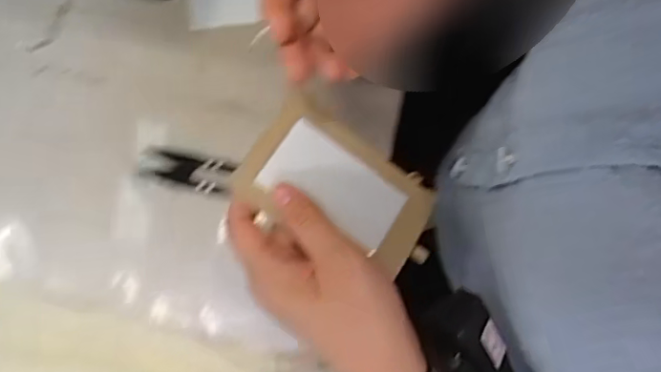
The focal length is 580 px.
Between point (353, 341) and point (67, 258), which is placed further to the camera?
point (67, 258)

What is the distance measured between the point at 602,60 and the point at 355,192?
0.148 meters

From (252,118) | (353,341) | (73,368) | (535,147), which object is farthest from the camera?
(252,118)

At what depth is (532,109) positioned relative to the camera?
12.69 inches

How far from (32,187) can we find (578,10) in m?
0.367

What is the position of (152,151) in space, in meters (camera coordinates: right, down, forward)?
(-0.127, -0.025, 0.409)

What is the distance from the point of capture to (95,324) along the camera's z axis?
0.382 metres

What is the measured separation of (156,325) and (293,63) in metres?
0.206

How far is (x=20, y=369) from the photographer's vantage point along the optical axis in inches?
14.36

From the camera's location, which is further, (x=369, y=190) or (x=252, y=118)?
(x=252, y=118)

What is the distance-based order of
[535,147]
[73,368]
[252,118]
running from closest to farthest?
[535,147] → [73,368] → [252,118]

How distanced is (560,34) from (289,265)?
0.194m

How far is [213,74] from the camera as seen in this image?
0.434m

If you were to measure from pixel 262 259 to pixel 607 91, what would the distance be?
19.2 cm

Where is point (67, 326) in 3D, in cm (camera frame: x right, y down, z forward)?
(-17.3, 9.3, 37.9)

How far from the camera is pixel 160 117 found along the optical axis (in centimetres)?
42.3

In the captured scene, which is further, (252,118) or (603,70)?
(252,118)

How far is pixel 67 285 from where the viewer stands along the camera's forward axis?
38.5 cm

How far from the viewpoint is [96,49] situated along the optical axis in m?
0.421

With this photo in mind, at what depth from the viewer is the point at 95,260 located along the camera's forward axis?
390 millimetres

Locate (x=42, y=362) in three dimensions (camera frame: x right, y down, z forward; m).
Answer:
(-0.185, 0.114, 0.369)

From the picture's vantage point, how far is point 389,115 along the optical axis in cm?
44.7

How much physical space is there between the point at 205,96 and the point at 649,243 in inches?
12.13
